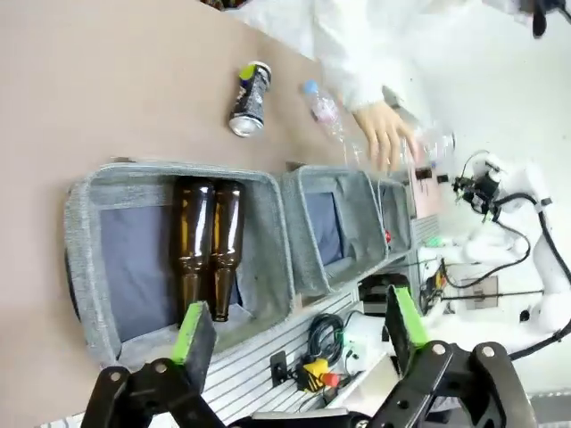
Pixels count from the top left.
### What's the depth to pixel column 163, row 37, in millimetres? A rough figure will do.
416mm.

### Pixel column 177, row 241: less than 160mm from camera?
No.

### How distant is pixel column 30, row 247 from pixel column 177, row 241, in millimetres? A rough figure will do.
179mm.

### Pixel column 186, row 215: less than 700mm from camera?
Yes.

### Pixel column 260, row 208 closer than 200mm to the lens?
No.

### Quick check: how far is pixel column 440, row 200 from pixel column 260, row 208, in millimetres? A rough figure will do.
2547mm.

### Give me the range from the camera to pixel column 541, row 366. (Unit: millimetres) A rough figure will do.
2759mm.

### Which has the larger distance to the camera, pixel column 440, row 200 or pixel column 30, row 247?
Pixel column 440, row 200.

